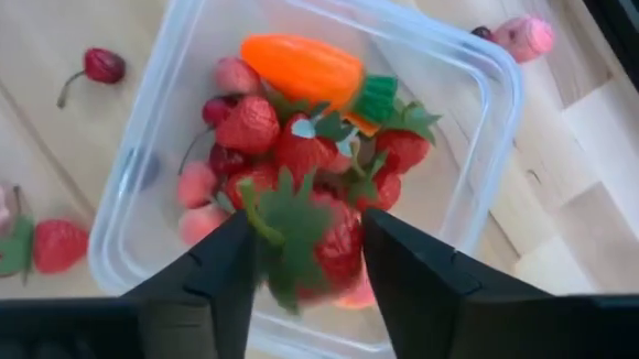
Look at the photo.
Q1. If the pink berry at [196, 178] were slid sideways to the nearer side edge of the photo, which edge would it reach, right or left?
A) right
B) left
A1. B

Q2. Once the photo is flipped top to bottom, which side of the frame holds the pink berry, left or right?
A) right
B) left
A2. B

